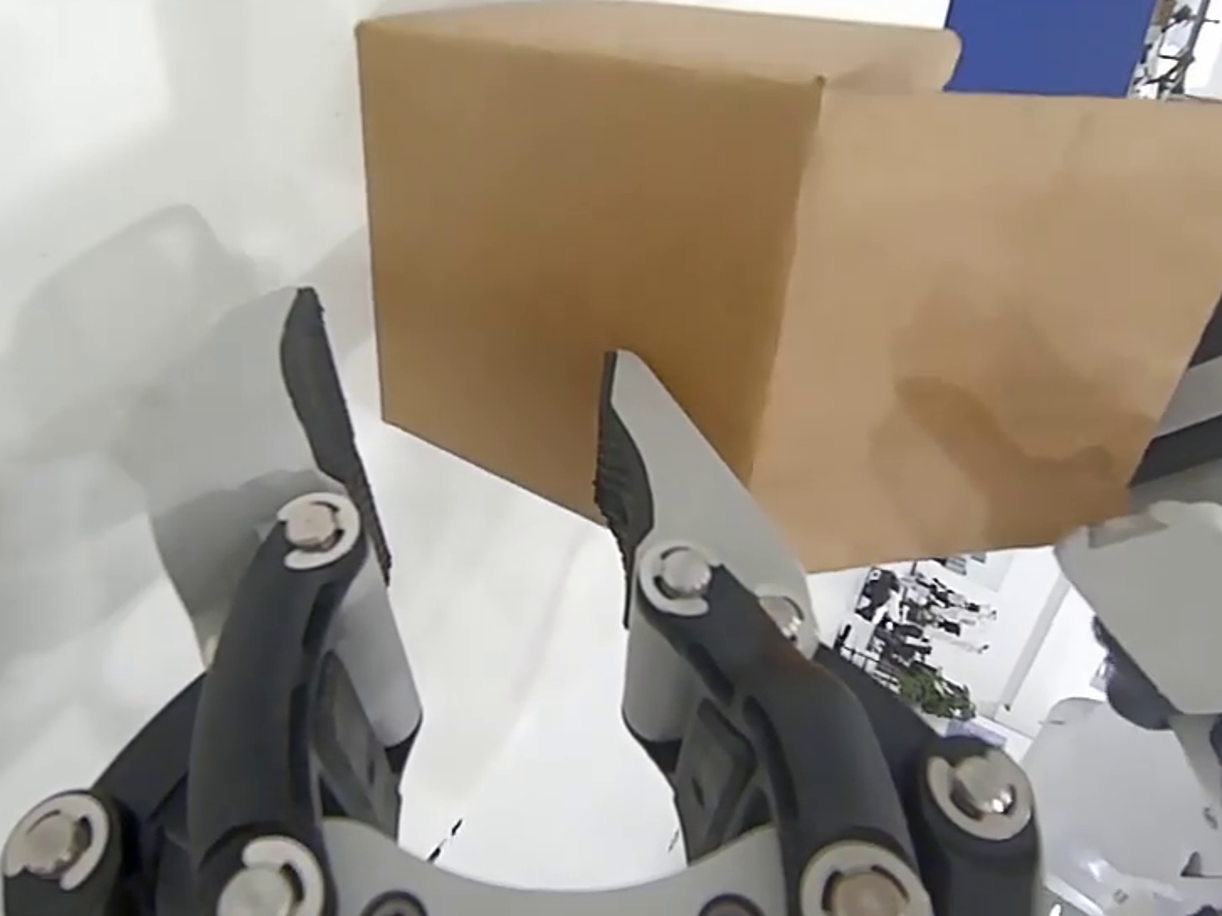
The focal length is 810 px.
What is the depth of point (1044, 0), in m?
0.91
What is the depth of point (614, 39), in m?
0.12
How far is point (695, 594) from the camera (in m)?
0.08
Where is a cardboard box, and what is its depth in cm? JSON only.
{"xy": [932, 315], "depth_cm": 11.8}
